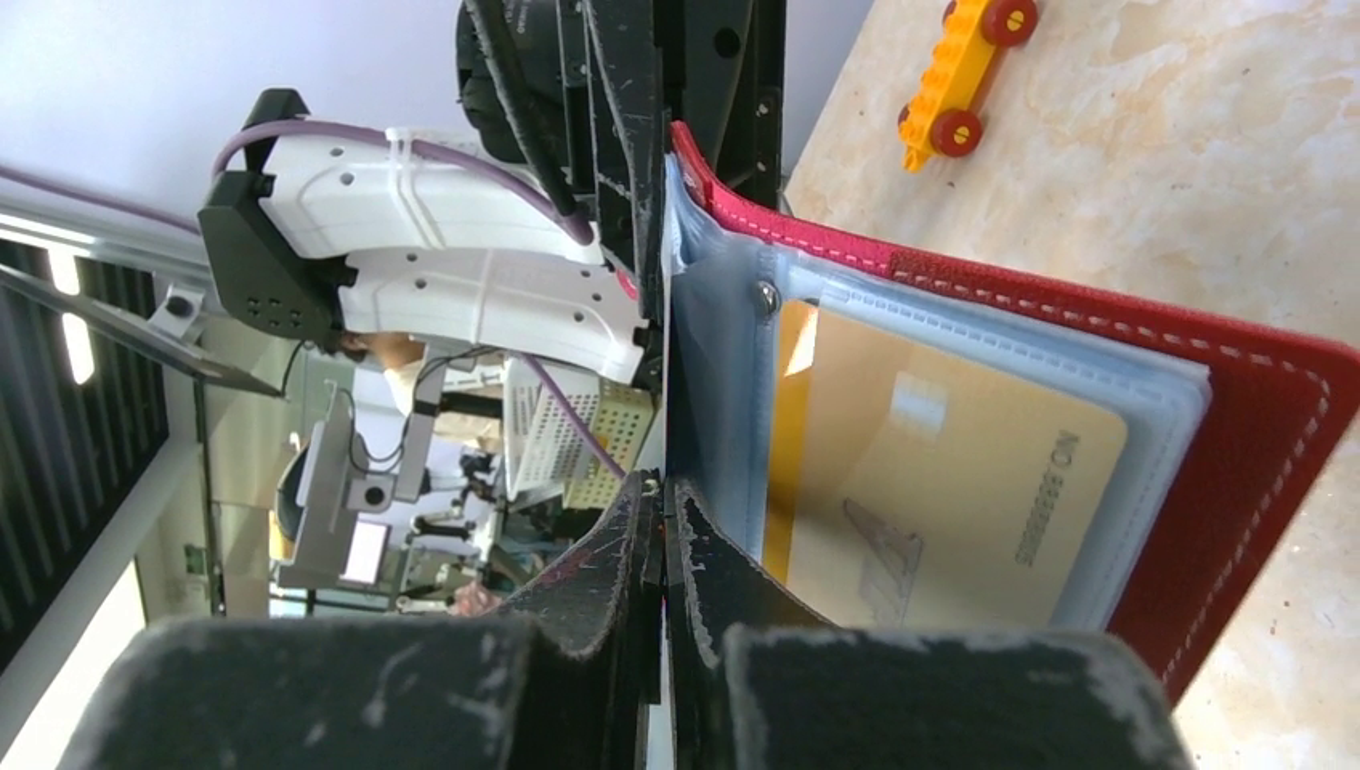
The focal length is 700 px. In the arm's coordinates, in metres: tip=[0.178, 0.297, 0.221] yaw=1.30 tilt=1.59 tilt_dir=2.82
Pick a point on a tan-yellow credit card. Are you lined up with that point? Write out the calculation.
Tan-yellow credit card: pixel (942, 461)
Going straight down, the gripper lands at: (762, 509)
Gap right in the picture ≈ 0.042 m
Gap up in the picture ≈ -0.012 m (measured in the arm's xy plane; from this camera angle, the point appears above the landing spot)
Picture right, in the arm's axes = (cos(yaw), sin(yaw)) = (cos(1.30), sin(1.30)) = (0.267, 0.964)
Picture up, in the arm's axes = (-sin(yaw), cos(yaw)) = (-0.964, 0.267)
Move = gap right × picture right + gap up × picture up = 0.042 × (0.267, 0.964) + (-0.012) × (-0.964, 0.267) = (0.023, 0.037) m
Goal = tip + move = (0.178, 0.297) + (0.023, 0.037) = (0.201, 0.334) m
Length of the move = √(0.023² + 0.037²) = 0.044 m
Lined up (within 0.02 m)? 0.044 ≥ 0.02, so no
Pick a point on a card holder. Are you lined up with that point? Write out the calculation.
Card holder: pixel (1234, 345)
Going straight down, the gripper lands at: (762, 509)
Gap right in the picture ≈ 0.086 m
Gap up in the picture ≈ -0.021 m (measured in the arm's xy plane; from this camera angle, the point appears above the landing spot)
Picture right, in the arm's axes = (cos(yaw), sin(yaw)) = (cos(1.30), sin(1.30)) = (0.267, 0.964)
Picture up, in the arm's axes = (-sin(yaw), cos(yaw)) = (-0.964, 0.267)
Move = gap right × picture right + gap up × picture up = 0.086 × (0.267, 0.964) + (-0.021) × (-0.964, 0.267) = (0.043, 0.077) m
Goal = tip + move = (0.178, 0.297) + (0.043, 0.077) = (0.221, 0.374) m
Length of the move = √(0.043² + 0.077²) = 0.088 m
Lined up (within 0.02 m)? 0.088 ≥ 0.02, so no
